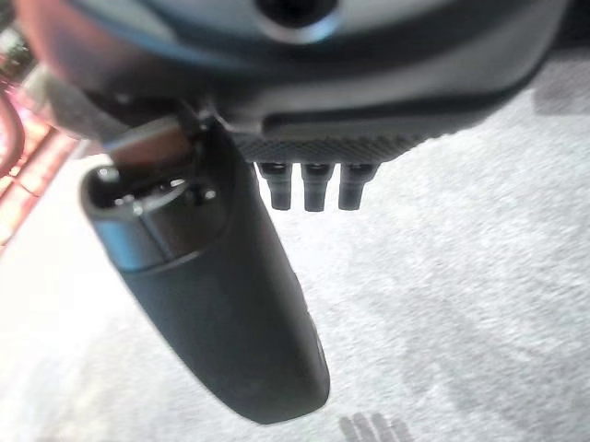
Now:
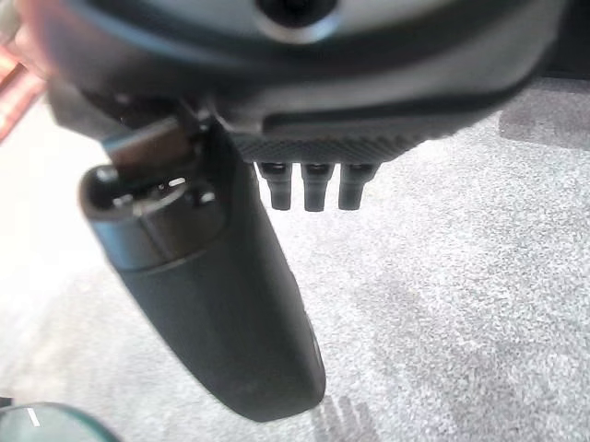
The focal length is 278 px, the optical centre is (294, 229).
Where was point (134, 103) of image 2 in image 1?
on the gripper
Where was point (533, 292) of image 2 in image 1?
out of view
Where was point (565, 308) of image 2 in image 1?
out of view
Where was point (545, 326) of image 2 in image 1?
out of view
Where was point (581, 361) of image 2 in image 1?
out of view
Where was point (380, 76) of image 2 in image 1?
on the gripper
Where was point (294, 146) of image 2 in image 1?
on the gripper
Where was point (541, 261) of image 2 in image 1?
out of view
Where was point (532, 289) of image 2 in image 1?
out of view
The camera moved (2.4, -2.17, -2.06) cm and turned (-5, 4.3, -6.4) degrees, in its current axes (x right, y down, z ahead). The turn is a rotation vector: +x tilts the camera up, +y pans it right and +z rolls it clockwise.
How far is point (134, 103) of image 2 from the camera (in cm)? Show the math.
Same point in image 1: it moves with the camera, so can't triangulate
Depth ≈ 5.1 cm
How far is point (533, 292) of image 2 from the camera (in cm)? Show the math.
Same point in image 1: out of view, so can't triangulate
Depth ≈ 38.8 cm
